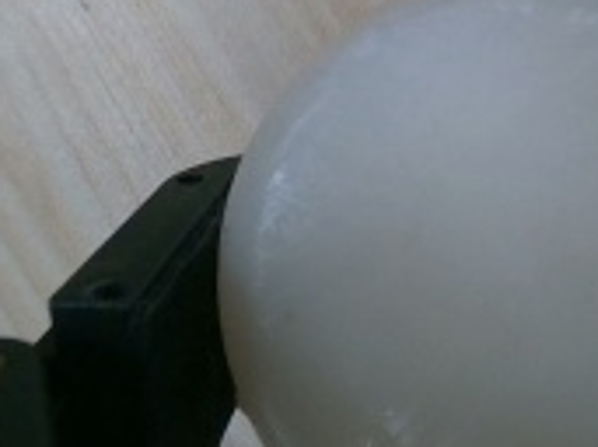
<question>how far away is the white ball at <540, 267> from the camera in this shot
[A] 69 millimetres
[B] 143 millimetres
[C] 33 millimetres</question>
<answer>A</answer>
<question>For this image, determine the depth of point <480, 204>.
[A] 34 millimetres
[B] 140 millimetres
[C] 69 millimetres
[D] 17 millimetres</question>
<answer>C</answer>
<question>Which one is less deep in the scene, point <1, 256> or point <372, 54>?
[A] point <1, 256>
[B] point <372, 54></question>
<answer>B</answer>
<question>Depth to point <361, 246>, please.
[A] 542 millimetres
[B] 279 millimetres
[C] 143 millimetres
[D] 74 millimetres</question>
<answer>D</answer>
<question>Give me the direct distance from the white ball at <540, 267> to point <372, 54>.
[A] 6 millimetres
[B] 12 millimetres
[C] 26 millimetres
[D] 3 millimetres</question>
<answer>C</answer>
<question>the depth at point <526, 253>?
[A] 149 millimetres
[B] 101 millimetres
[C] 218 millimetres
[D] 69 millimetres</question>
<answer>D</answer>
<question>Please determine how far apart point <361, 246> and point <1, 256> are.
[A] 88 millimetres
[B] 186 millimetres</question>
<answer>A</answer>
<question>Estimate the distance between the camera and point <194, 57>.
[A] 130 millimetres
[B] 190 millimetres
[C] 276 millimetres</question>
<answer>A</answer>
